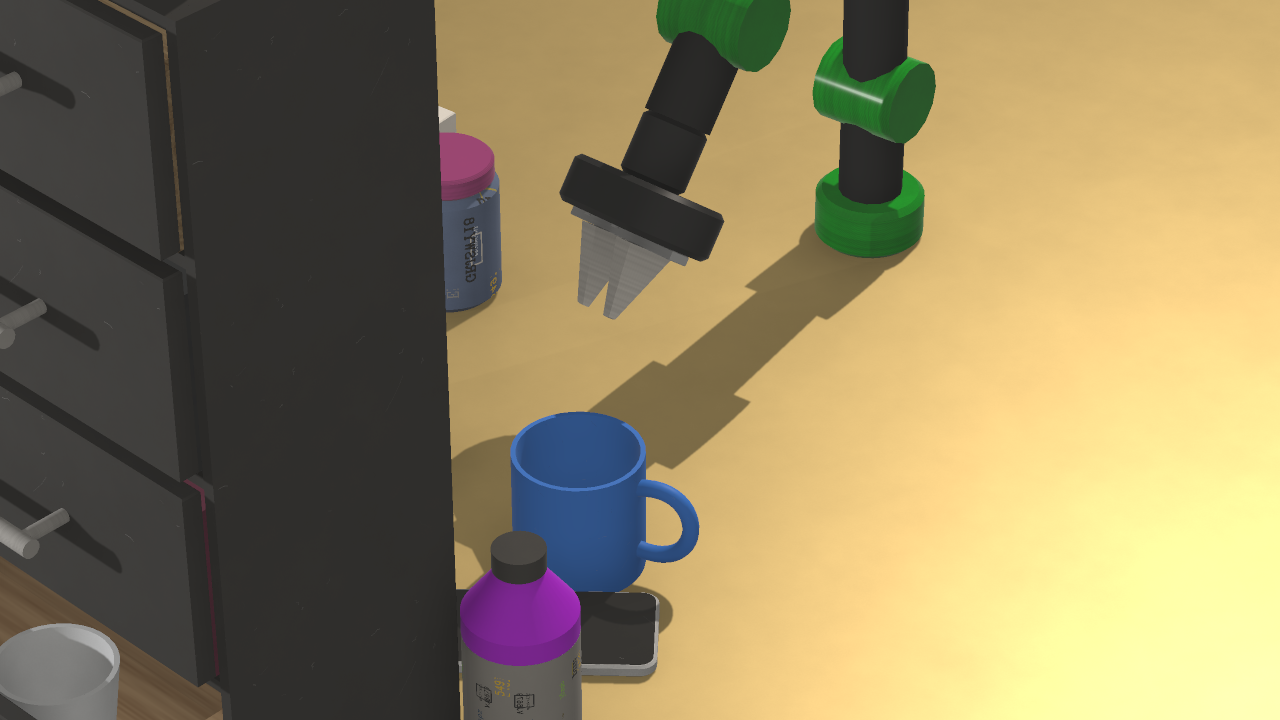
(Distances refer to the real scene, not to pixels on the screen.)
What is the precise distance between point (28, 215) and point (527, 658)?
14.80 inches

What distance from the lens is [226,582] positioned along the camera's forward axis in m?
1.88

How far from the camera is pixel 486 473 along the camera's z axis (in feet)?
7.52

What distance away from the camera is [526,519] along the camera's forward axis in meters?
2.17

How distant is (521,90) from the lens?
2668 mm

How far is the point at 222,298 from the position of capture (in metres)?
1.79

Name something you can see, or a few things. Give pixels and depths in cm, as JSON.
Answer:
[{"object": "mug", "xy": [592, 500], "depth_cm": 215.2}]

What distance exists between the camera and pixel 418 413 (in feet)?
6.36

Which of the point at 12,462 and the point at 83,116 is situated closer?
the point at 83,116

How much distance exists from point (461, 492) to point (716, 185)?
383 millimetres

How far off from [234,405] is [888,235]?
749mm

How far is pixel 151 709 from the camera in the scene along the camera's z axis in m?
2.10

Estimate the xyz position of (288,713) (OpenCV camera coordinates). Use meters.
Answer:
(-0.182, 0.183, 1.957)

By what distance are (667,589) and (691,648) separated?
0.184 feet

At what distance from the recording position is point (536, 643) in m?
2.01

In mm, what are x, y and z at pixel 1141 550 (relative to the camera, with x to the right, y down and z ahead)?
(296, 112, 2230)

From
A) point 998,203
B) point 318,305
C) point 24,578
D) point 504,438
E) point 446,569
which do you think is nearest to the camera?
point 318,305

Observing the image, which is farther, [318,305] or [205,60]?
[318,305]
